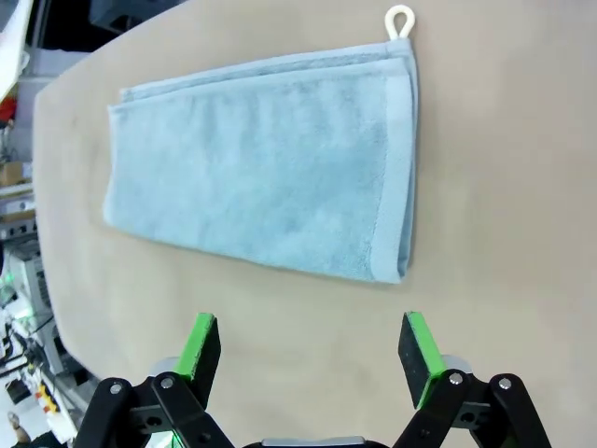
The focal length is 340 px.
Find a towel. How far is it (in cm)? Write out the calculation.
Pixel: (270, 202)
Edges: (255, 262), (267, 59)
Apparent span = sqrt((267 - 255)**2 + (262 - 59)**2) = 203 px
Physical span ~ 17.9 cm
Distance = focal length * physical span / apparent span = 340 * 17.9 / 203 = 30.0 cm
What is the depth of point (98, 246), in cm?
45.0
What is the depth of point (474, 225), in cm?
21.1
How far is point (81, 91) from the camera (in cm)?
41.8
